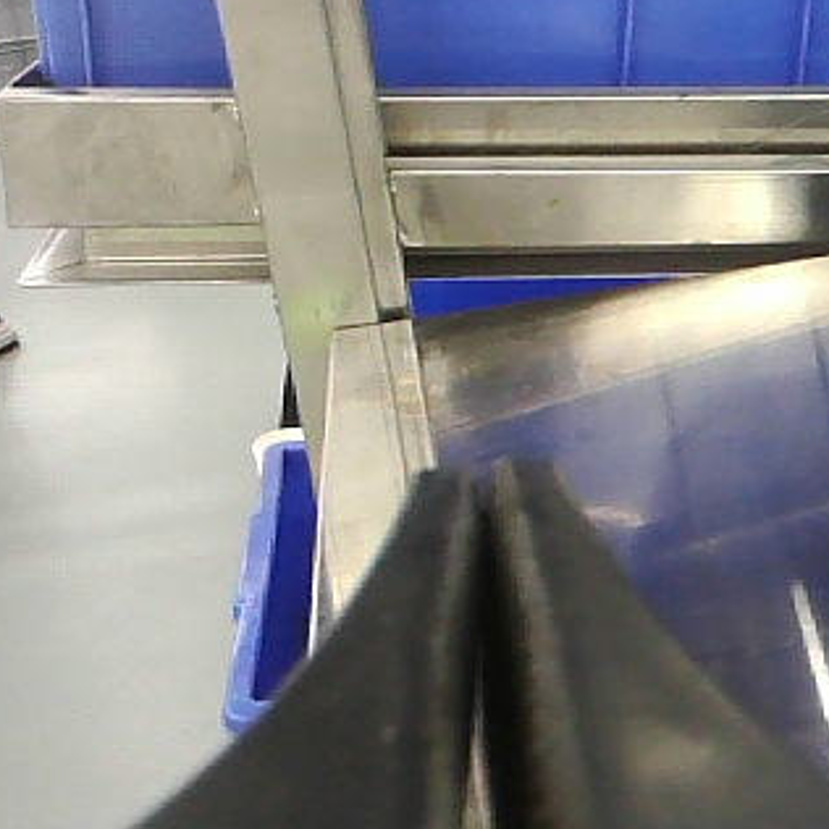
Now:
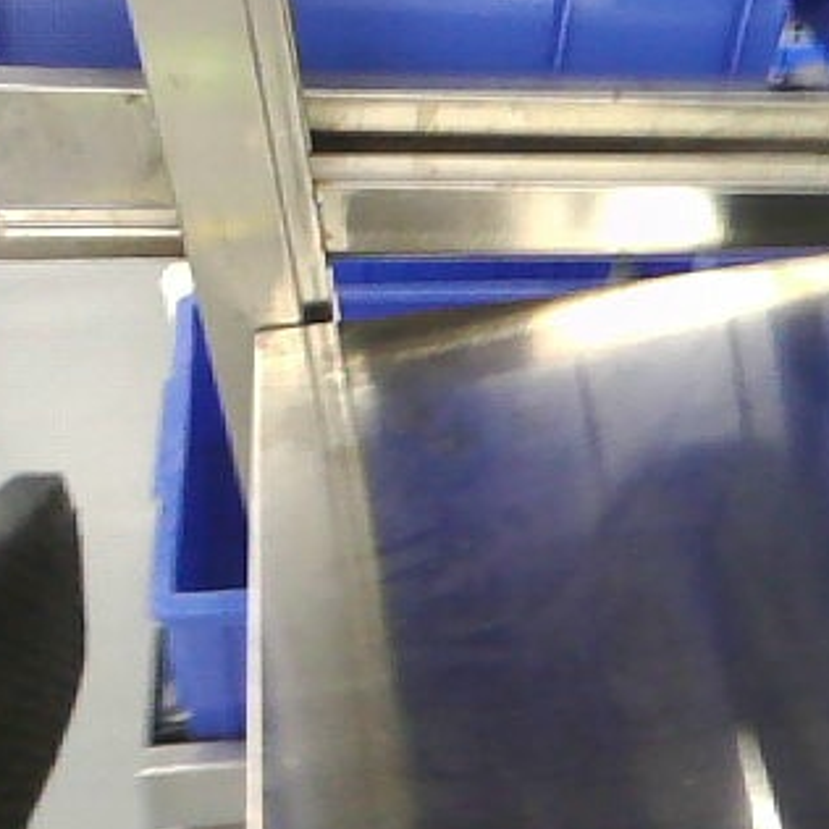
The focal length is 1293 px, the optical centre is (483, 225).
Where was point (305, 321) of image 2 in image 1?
[382, 320]
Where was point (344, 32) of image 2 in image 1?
[417, 58]
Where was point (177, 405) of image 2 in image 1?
[262, 534]
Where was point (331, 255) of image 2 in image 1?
[408, 259]
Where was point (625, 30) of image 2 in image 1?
[688, 51]
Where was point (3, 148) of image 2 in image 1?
[96, 162]
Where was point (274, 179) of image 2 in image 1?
[349, 160]
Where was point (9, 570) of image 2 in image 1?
on the gripper
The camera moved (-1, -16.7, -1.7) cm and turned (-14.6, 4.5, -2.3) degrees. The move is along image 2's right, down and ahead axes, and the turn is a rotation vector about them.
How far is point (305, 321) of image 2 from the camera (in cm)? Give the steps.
Match in image 1: (382, 320)
Lens distortion: small
With the camera's turn undone = (382, 320) rotated by (14.6, -4.5, 2.3) degrees = (279, -19)
Shift in y = -19 - 321 = -340 px
Pixels from centre = -19 - 225 = -244 px
Depth = (focal length * move down - pixels from centre * move ahead) / shift = (1293 * (-16.7) - (-244) * (-1.7)) / (-340) = (-21593.1 - 414.8) / (-340) = -22007.9 / (-340) = 64.7 cm
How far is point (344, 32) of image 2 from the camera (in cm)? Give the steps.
Match in image 1: (417, 58)
Lens distortion: small
With the camera's turn undone = (417, 58) rotated by (14.6, -4.5, 2.3) degrees = (320, -304)
Shift in y = -304 - 32 = -336 px
Pixels from centre = -304 - 225 = -529 px
Depth = (focal length * move down - pixels from centre * move ahead) / shift = (1293 * (-16.7) - (-529) * (-1.7)) / (-336) = (-21593.1 - 899.3) / (-336) = -22492.4 / (-336) = 66.9 cm
